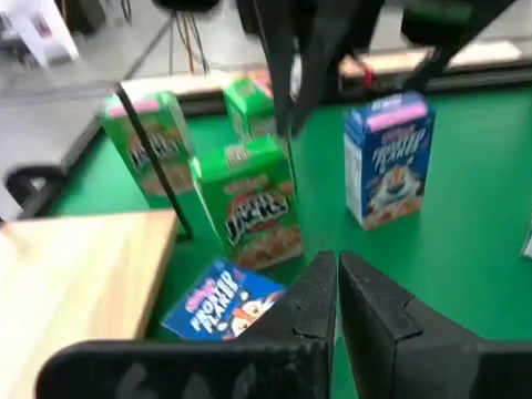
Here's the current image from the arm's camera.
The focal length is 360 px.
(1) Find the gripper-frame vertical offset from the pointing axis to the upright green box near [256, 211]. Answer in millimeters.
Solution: 54 mm down
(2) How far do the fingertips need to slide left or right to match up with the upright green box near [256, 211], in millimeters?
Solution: 50 mm to the left
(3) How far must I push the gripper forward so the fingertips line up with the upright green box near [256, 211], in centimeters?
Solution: 18.5 cm
